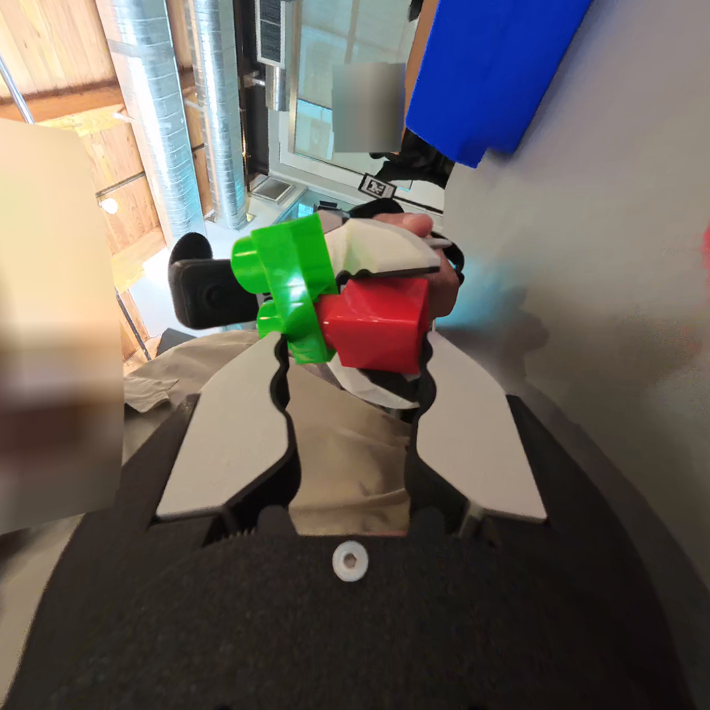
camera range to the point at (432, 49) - 0.23 m
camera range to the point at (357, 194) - 4.76 m
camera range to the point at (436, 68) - 0.24 m
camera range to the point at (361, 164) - 4.75 m
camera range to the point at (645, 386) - 0.09 m
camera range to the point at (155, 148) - 2.46 m
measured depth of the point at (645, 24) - 0.14 m
